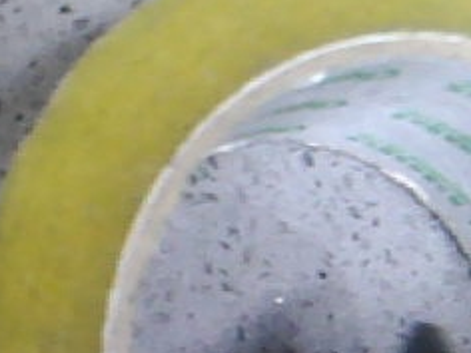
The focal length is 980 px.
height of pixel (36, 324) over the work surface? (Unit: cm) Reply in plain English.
Its height is 4.7 centimeters.
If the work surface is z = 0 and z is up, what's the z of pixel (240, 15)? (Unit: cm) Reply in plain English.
It's 4.7 centimeters up.
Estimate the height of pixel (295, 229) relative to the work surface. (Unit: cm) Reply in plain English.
Its height is 0.0 centimeters.
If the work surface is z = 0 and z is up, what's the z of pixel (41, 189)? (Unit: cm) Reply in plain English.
Its height is 4.6 centimeters.
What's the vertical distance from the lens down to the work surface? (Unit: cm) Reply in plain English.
It's 14.8 centimeters up.
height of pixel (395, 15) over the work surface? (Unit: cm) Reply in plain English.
It's 4.7 centimeters up.
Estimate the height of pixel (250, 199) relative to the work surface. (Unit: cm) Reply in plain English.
Its height is 0.0 centimeters.
